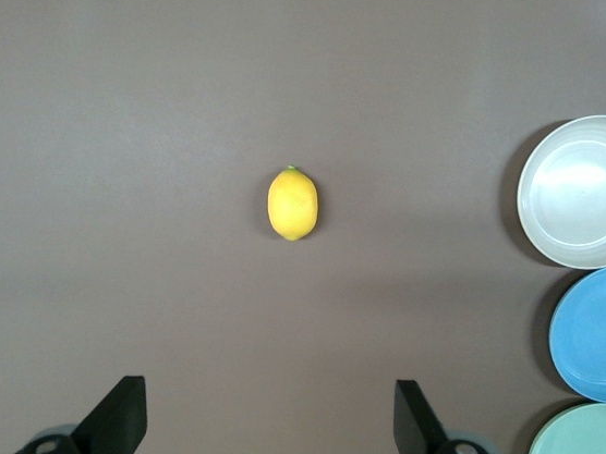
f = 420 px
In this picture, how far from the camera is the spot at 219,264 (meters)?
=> 0.573 meters
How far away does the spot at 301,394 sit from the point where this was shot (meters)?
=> 0.592 meters
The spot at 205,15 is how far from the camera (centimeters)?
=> 54.0 centimeters
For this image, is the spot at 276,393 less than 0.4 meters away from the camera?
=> no
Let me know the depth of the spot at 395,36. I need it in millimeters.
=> 546 millimeters
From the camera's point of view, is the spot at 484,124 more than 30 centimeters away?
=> yes
